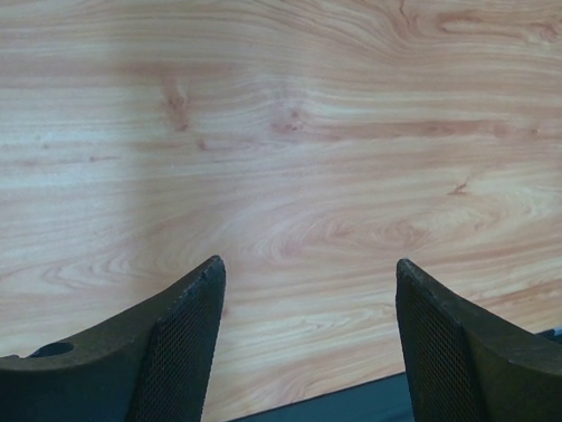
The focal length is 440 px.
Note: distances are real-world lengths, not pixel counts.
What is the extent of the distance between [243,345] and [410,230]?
194mm

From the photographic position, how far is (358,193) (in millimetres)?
394

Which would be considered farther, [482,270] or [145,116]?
[482,270]

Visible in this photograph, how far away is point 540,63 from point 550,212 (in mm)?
174

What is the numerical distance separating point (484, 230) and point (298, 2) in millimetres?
304

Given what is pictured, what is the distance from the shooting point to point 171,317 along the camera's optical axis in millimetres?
94

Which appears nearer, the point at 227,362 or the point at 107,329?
the point at 107,329

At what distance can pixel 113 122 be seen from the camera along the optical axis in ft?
1.021

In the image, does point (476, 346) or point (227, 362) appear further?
point (227, 362)

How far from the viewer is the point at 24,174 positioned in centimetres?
30.2

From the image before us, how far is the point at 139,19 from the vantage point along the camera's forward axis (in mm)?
299

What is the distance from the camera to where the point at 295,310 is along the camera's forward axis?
40.5 cm

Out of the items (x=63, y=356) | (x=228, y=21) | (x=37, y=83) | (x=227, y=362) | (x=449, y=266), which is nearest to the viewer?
(x=63, y=356)

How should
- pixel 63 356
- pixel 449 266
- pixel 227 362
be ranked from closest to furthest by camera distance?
pixel 63 356
pixel 227 362
pixel 449 266

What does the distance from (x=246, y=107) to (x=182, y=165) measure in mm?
66

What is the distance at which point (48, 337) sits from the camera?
337mm

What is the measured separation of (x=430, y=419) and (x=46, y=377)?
0.278 ft

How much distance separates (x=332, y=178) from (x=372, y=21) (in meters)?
0.134

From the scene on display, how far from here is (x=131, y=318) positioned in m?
0.094

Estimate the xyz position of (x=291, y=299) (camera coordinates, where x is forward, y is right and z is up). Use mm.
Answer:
(400, 10, -81)

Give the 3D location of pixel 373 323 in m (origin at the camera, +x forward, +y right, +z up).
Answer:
(0.441, 0.095, -0.115)

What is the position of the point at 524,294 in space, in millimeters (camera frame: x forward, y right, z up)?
(511, 298, -102)

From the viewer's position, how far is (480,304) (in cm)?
48.9
